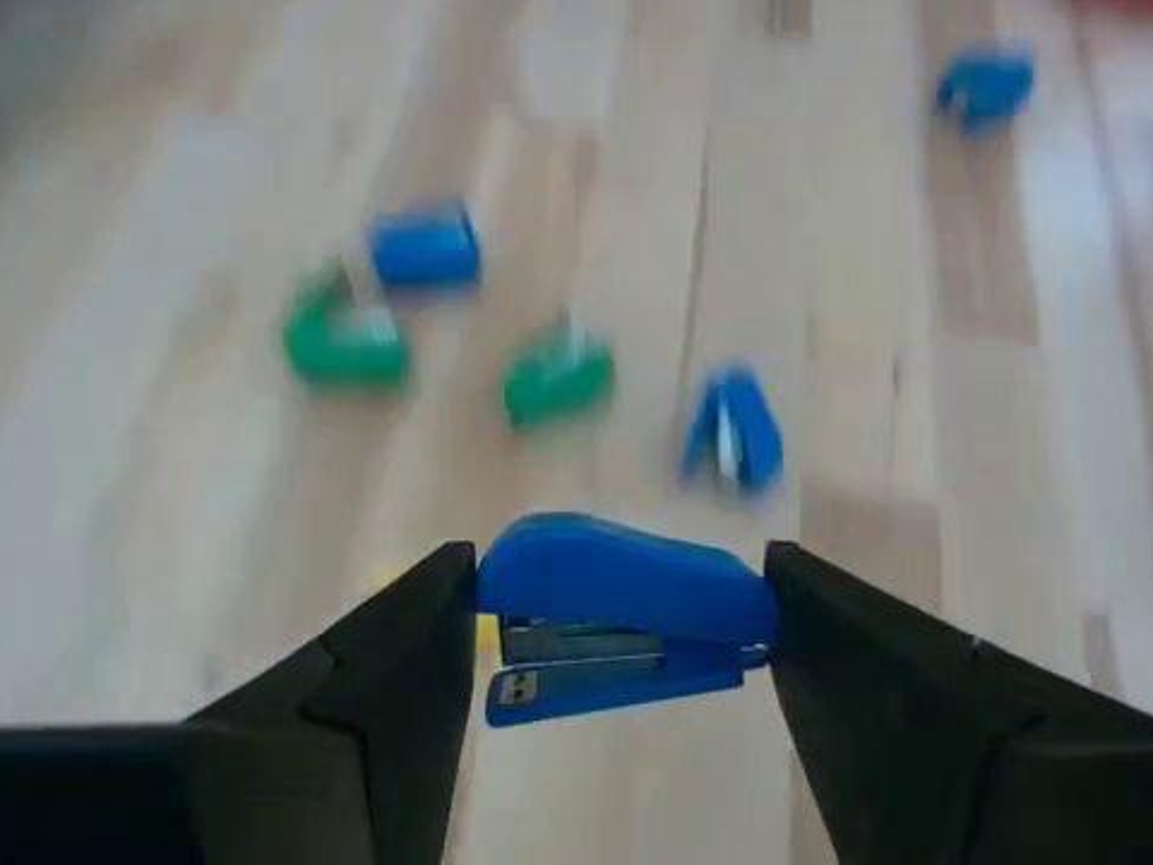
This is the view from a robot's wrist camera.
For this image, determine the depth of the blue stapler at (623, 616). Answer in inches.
3.8 in
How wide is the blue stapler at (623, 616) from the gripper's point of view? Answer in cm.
2.3 cm
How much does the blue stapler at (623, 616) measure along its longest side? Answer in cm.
3.4 cm
